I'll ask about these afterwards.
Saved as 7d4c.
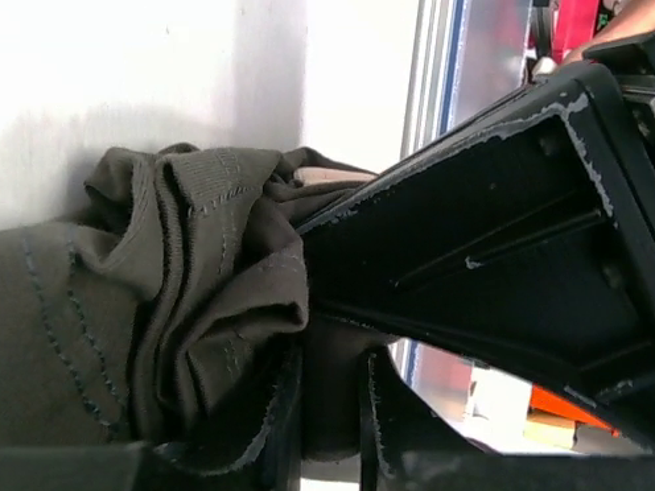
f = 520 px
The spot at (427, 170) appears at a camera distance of 3.9 in.
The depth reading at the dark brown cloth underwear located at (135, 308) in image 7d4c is 3.4 in.
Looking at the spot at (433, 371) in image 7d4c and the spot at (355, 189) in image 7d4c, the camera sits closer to the spot at (355, 189) in image 7d4c.
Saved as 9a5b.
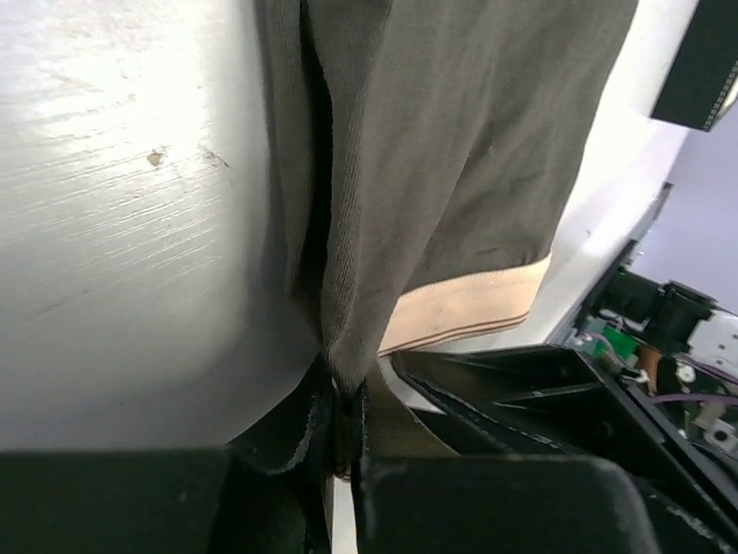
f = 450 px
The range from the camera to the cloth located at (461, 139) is 5.5 in.
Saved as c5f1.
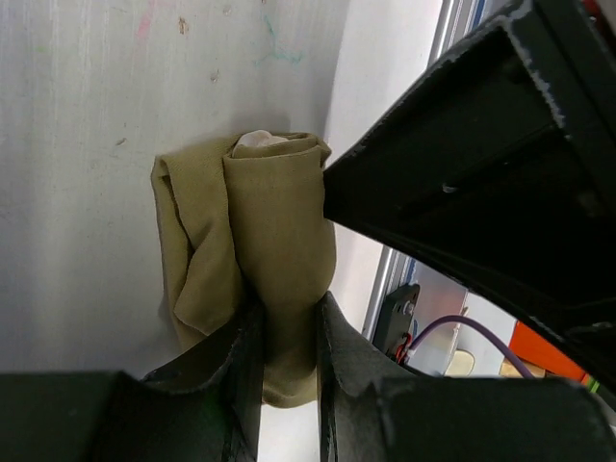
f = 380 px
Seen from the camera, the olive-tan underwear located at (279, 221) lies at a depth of 4.2 in.
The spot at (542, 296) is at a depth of 3.5 in.
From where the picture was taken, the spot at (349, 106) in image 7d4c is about 7.4 in away.
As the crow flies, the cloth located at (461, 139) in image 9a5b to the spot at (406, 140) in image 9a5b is 1.0 in.
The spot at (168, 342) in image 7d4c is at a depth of 3.6 in.
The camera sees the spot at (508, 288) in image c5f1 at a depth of 3.6 in.
